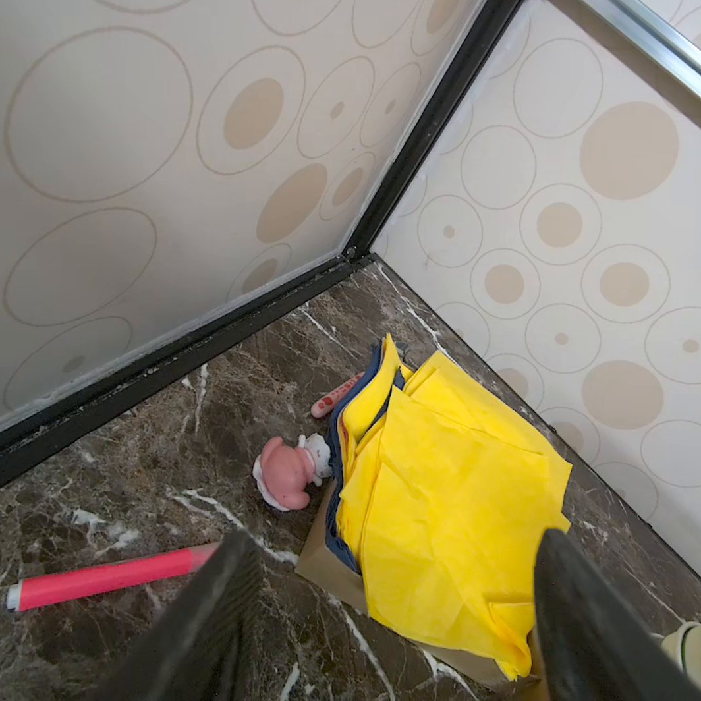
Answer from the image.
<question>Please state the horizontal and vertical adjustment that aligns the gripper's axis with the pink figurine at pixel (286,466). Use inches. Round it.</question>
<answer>3 inches left, 7 inches down.</answer>
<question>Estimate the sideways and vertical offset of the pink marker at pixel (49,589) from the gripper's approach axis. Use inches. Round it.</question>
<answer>8 inches left, 7 inches down.</answer>
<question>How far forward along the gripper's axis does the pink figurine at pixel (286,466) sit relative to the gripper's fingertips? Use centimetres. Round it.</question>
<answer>21 centimetres.</answer>
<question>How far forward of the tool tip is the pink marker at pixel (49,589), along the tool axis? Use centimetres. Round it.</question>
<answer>10 centimetres.</answer>
